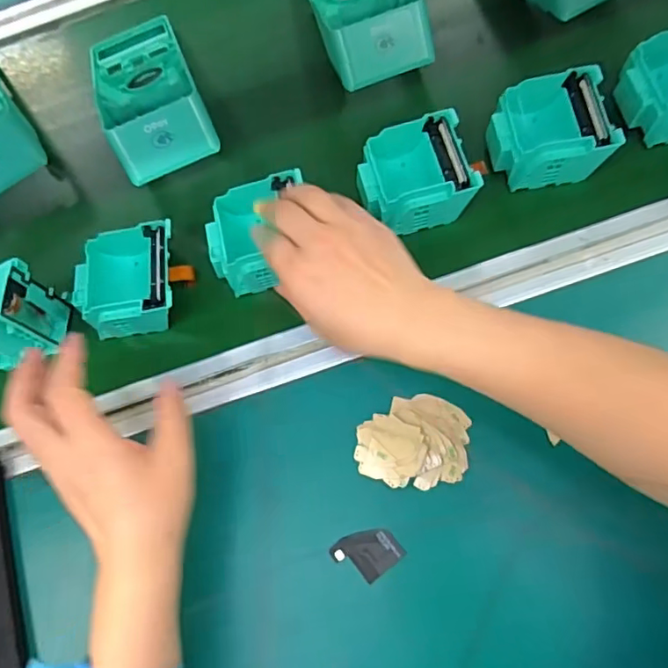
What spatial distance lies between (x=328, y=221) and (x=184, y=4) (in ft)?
1.163

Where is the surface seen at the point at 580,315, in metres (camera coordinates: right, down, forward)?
(0.172, -0.013, 0.384)

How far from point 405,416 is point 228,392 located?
12.4cm

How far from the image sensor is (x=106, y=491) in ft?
0.949

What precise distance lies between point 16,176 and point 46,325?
0.146 m

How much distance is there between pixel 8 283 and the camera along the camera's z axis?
36.7 centimetres

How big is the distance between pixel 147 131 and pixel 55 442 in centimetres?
25.1

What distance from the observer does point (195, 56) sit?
50.3 centimetres

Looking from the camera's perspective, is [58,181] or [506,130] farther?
[58,181]

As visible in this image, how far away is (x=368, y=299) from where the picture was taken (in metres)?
0.311

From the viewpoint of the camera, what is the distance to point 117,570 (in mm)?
287

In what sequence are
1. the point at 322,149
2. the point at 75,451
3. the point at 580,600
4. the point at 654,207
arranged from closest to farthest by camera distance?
the point at 75,451 < the point at 580,600 < the point at 654,207 < the point at 322,149

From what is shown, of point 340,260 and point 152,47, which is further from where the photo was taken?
point 152,47

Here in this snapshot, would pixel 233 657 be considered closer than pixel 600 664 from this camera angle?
No

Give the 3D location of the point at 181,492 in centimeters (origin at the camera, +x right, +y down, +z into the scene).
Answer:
(-8.6, 9.0, 31.1)

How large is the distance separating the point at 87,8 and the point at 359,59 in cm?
31.4

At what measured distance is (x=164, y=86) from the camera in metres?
0.478

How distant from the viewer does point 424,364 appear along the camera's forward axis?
0.306m

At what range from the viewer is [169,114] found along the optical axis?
0.422 metres

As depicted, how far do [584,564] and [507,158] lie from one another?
0.278 meters

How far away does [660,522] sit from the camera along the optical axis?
1.008 ft

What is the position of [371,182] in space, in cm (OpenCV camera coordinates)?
(2.8, -11.2, 40.9)

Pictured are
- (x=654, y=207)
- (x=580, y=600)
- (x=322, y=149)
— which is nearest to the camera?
(x=580, y=600)
